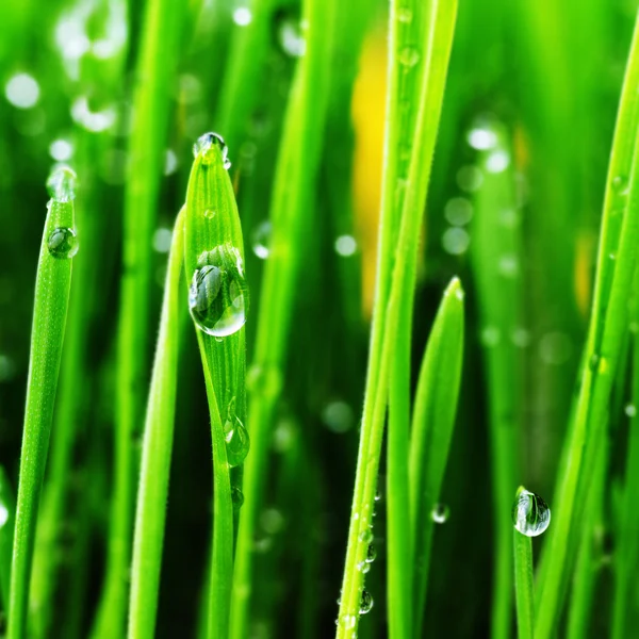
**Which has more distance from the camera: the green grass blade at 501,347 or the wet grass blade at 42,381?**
the green grass blade

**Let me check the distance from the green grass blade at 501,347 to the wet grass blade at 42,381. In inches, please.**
1.4 in

